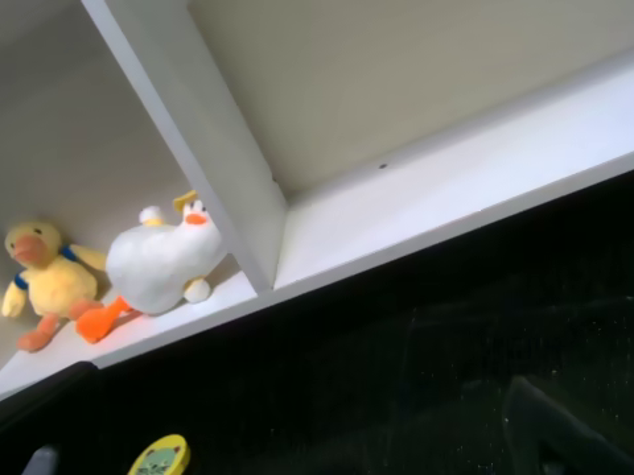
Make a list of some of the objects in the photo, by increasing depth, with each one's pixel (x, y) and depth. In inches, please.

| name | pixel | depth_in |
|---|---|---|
| white duck plush toy | [155, 264] | 13.6 |
| yellow duck plush toy | [58, 286] | 17.4 |

